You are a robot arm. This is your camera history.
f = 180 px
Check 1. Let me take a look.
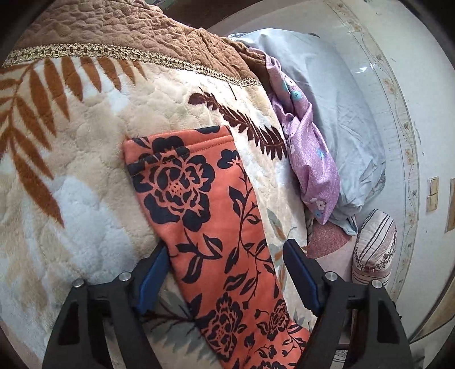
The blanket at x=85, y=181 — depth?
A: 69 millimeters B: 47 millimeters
A
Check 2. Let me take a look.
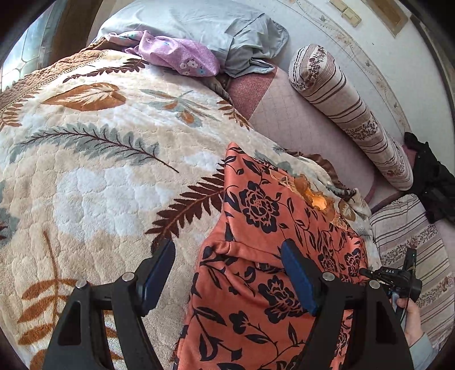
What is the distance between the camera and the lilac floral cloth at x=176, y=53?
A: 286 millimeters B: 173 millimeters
A
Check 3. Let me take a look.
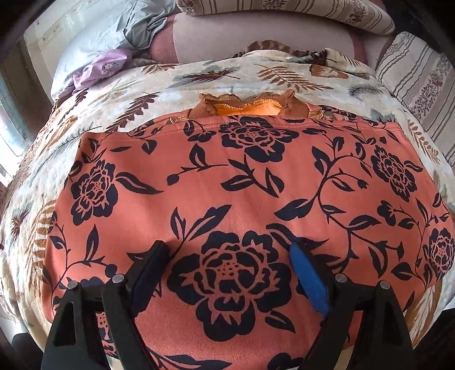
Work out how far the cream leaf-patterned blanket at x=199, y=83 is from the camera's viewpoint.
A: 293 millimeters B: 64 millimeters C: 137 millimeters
A
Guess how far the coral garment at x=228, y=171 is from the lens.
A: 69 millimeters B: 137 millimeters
B
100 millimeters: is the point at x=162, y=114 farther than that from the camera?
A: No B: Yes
B
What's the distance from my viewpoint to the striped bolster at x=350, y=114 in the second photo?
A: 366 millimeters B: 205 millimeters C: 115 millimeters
A
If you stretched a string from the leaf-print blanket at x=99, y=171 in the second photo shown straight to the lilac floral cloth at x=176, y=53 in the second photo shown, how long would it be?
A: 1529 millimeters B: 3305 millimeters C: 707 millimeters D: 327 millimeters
D
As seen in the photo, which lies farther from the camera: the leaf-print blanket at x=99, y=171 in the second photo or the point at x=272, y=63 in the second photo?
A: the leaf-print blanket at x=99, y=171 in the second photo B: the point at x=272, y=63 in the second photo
B
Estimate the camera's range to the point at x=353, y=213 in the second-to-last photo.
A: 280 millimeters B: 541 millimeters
B
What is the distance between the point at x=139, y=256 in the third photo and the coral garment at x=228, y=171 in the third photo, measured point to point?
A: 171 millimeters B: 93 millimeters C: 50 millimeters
B
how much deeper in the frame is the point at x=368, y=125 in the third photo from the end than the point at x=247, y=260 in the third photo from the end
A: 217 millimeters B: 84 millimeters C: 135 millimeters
A
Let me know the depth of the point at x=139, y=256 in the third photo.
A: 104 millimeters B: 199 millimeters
A
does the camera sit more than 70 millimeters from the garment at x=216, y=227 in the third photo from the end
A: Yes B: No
A
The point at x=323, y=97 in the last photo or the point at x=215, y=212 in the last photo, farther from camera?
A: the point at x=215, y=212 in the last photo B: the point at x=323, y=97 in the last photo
B
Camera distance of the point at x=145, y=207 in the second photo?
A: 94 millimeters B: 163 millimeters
B
